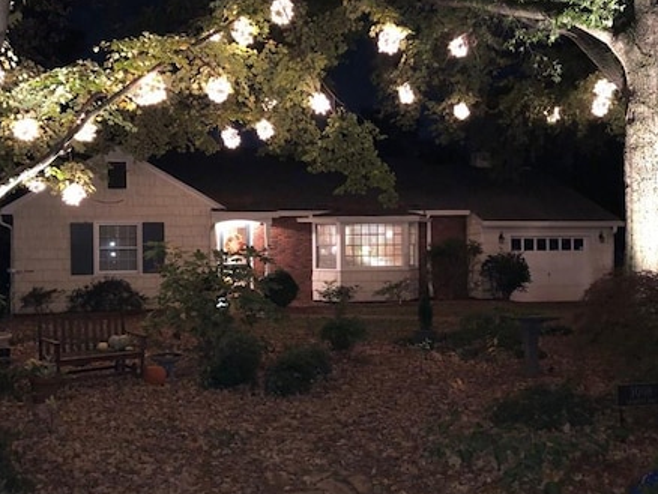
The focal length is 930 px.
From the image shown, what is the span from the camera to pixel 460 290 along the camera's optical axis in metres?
25.4

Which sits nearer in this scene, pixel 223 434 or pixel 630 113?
pixel 223 434

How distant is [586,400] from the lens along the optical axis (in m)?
9.22

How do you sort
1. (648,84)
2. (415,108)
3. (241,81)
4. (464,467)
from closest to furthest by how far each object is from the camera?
(464,467) → (648,84) → (241,81) → (415,108)

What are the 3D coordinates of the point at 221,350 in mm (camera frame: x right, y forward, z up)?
(-1293, 11138, -1247)

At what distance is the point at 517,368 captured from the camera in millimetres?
12420

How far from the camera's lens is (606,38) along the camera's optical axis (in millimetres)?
12879

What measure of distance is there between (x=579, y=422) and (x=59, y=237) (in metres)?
16.7

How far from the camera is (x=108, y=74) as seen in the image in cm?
1306

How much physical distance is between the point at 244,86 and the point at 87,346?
5048 mm

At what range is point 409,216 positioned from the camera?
25.3 metres

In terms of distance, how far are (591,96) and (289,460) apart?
503 inches

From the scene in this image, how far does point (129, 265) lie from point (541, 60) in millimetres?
11309

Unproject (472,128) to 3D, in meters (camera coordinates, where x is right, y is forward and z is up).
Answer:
(4.32, 28.16, 3.58)

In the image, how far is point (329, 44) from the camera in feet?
51.4

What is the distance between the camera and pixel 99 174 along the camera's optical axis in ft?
68.7

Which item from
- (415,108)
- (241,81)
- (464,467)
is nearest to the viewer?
(464,467)

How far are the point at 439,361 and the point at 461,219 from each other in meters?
13.7

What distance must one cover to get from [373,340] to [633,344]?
23.0 ft

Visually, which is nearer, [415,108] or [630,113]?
[630,113]

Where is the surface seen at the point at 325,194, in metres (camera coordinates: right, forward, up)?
(-0.11, 26.10, 1.48)

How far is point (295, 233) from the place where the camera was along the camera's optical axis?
25.0 m
